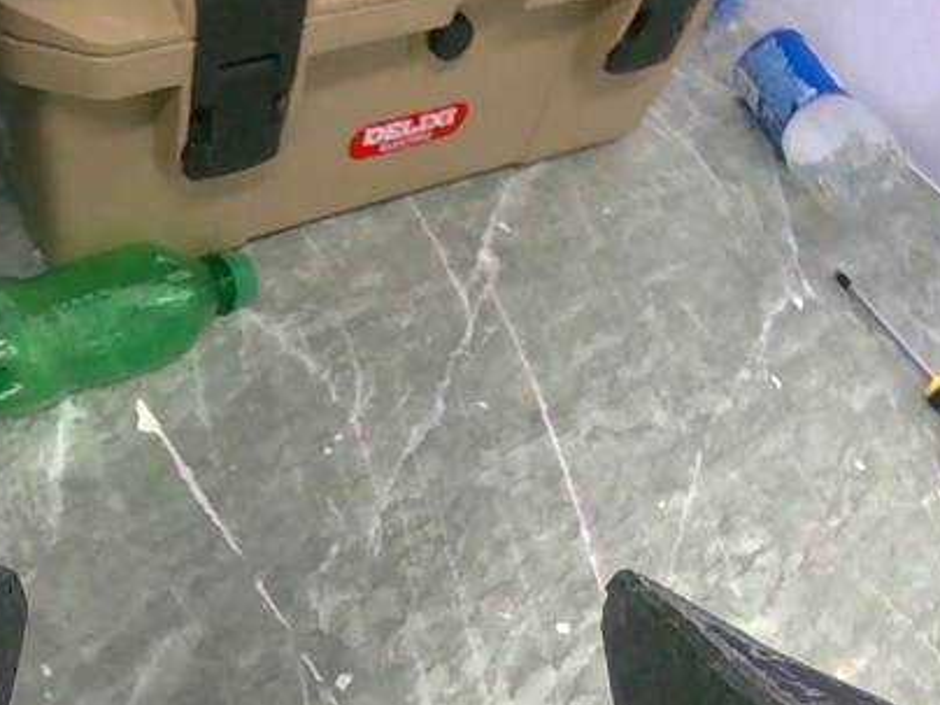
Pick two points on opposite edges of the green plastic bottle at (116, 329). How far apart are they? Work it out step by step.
Actual size ≈ 6.1 cm
Endpoints: (98, 254), (129, 379)
Size in the image = √((129 - 98)² + (379 - 254)²) = 129 px
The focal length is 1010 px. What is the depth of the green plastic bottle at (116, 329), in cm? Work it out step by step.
Depth = focal length × actual size / size in the image = 1010 × 6.1 / 129 = 47.8 cm
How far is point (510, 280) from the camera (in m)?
0.60
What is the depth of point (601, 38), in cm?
54.7
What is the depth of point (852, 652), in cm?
50.7
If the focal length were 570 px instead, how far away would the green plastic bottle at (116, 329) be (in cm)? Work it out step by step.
Depth = focal length × actual size / size in the image = 570 × 6.1 / 129 = 27.0 cm
